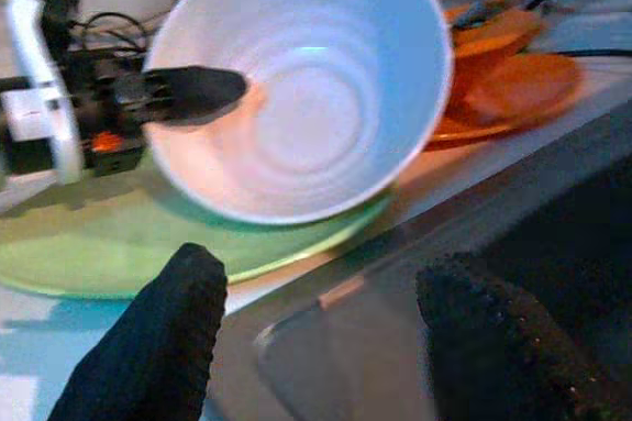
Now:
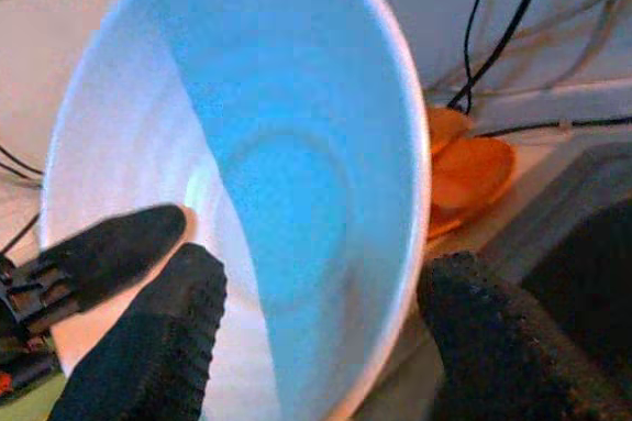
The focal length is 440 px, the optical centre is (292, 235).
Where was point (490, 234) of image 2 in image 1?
[535, 146]
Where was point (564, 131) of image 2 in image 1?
out of view
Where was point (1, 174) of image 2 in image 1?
hidden
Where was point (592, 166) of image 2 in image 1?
out of view
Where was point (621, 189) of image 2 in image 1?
out of view
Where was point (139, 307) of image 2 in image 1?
on the gripper
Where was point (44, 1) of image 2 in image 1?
out of view
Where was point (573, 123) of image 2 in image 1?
out of view
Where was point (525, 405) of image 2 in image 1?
on the gripper
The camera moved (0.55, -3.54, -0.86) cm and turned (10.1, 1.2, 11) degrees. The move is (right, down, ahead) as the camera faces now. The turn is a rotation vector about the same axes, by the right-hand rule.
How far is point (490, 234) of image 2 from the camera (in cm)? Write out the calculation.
Match in image 1: (535, 146)
Lens distortion: small
With the camera's turn undone = (535, 146) rotated by (-10.1, -1.2, -11) degrees = (503, 183)
Parallax in y = 183 − 234 = -51 px
Pixels from centre = 183 − 235 = -52 px
Depth = (focal length × move down − pixels from centre × move ahead) / parallax = (440 × (-3.54) − (-52) × (-0.86)) / (-51) = (-1557.6 − 44.72) / (-51) = -1602.32 / (-51) = 31.4 cm
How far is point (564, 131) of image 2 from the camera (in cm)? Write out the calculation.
Match in image 1: out of view, so can't triangulate
Depth by eye ≈ 42.3 cm
